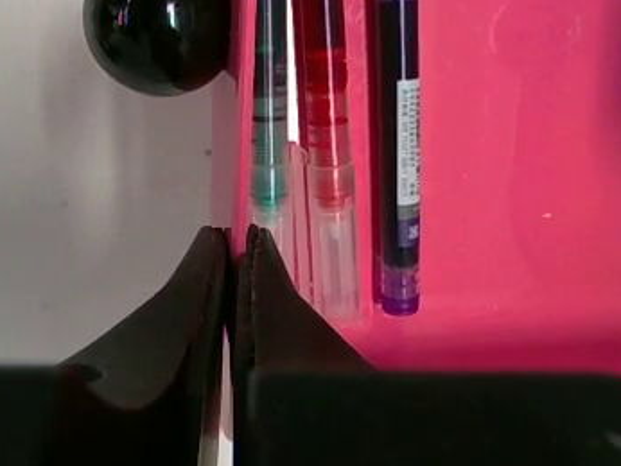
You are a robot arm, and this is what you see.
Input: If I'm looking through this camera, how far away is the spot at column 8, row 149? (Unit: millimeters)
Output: Approximately 225 millimeters
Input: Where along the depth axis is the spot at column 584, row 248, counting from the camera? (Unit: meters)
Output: Approximately 0.208 meters
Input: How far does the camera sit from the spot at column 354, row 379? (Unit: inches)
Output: Approximately 1.4 inches
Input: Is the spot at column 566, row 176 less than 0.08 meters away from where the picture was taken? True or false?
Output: False
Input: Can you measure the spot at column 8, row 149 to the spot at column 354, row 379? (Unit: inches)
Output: Approximately 8.6 inches
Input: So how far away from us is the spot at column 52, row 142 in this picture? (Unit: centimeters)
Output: Approximately 22.7 centimeters
